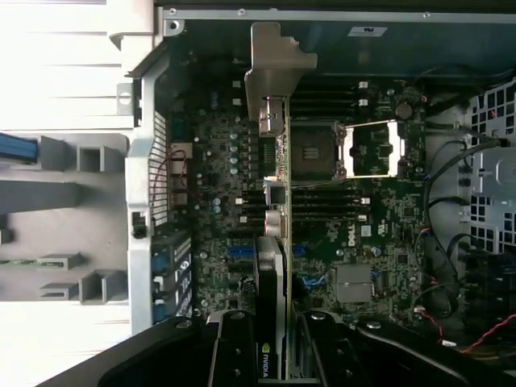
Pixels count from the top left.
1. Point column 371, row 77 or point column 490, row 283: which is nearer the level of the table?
It's point column 371, row 77.
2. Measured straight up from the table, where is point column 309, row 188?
Its height is 1.6 cm.
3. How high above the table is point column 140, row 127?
Its height is 15.2 cm.
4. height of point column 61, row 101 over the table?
Its height is 0.0 cm.
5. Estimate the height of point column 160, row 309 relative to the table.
It's 13.0 cm up.
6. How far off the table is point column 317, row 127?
It's 1.6 cm up.
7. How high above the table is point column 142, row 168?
It's 16.6 cm up.
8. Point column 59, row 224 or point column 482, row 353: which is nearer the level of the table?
It's point column 59, row 224.
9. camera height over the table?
It's 39.6 cm up.
